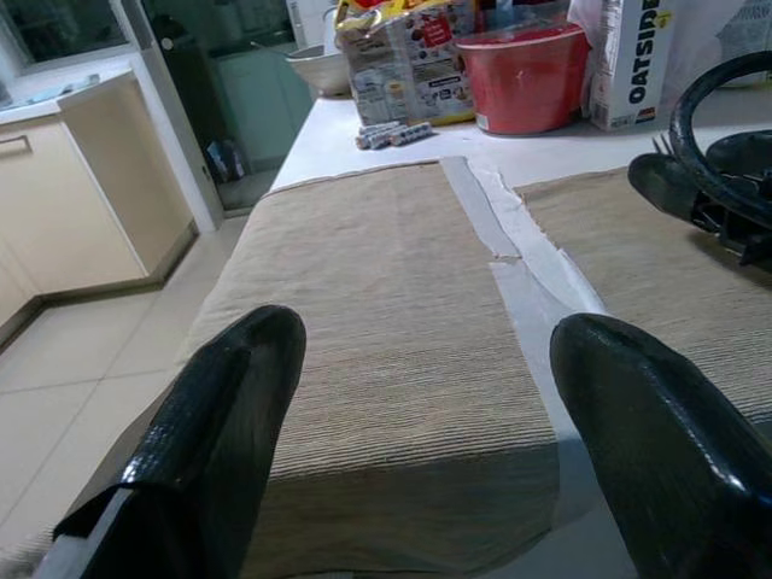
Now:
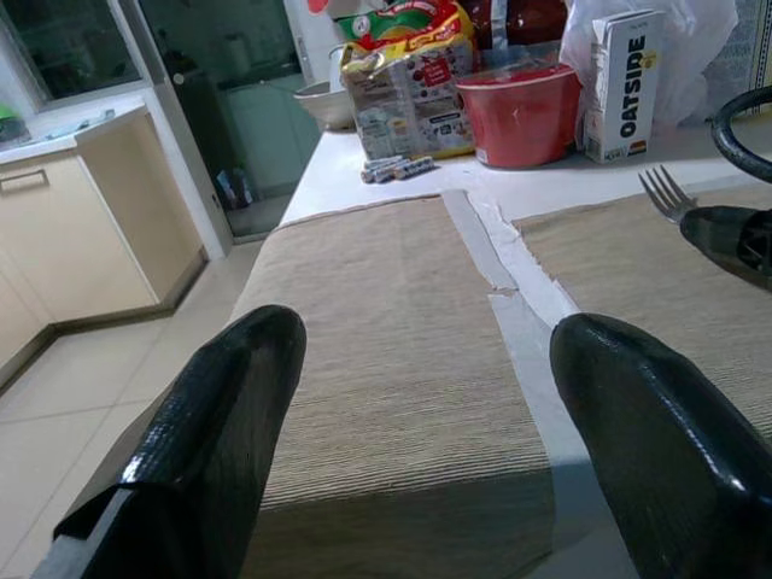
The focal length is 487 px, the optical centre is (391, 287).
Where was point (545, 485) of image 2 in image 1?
[550, 461]
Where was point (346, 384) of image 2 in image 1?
[339, 353]
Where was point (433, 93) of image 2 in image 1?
[433, 54]
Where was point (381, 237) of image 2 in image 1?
[377, 203]
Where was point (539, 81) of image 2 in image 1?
[546, 40]
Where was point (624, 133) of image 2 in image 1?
[632, 99]
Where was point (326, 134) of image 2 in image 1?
[319, 100]
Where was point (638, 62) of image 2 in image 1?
[652, 21]
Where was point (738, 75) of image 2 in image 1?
[755, 39]
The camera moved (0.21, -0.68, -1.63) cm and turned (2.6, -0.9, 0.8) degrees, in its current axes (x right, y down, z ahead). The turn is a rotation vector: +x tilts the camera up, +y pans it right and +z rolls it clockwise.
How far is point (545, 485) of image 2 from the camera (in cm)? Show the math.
In image 1: (550, 461)
Lens distortion: small
With the camera's turn undone = (550, 461) rotated by (-2.6, 0.9, -0.8) degrees = (564, 485)
Parallax in x = 564 - 545 = 19 px
Pixels from centre = 564 - 391 = 173 px
Depth = (focal length * move right - pixels from centre * move ahead) / parallax = (487 * 0.21 - 173 * (-1.63)) / 19 = (102.27 - (-281.99)) / 19 = 384.26 / 19 = 20.2 cm
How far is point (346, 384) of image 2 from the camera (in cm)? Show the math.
In image 1: (339, 353)
Lens distortion: small
With the camera's turn undone = (339, 353) rotated by (-2.6, 0.9, -0.8) degrees = (347, 376)
Parallax in y = 376 - 384 = -8 px, too small to triangulate
Depth ≈ 25.3 cm
